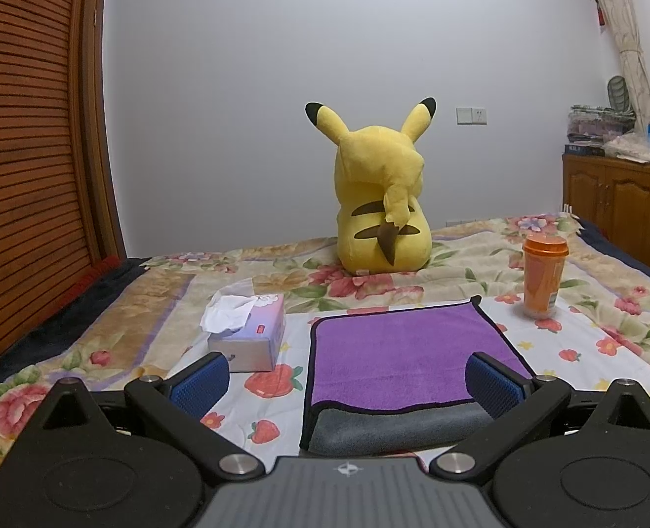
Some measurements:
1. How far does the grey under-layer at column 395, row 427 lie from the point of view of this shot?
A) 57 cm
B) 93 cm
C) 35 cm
C
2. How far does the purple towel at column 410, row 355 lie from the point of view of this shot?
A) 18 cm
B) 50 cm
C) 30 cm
B
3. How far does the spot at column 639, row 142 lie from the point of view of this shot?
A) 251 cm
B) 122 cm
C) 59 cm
B
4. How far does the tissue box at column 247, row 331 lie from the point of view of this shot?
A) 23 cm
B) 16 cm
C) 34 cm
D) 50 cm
D
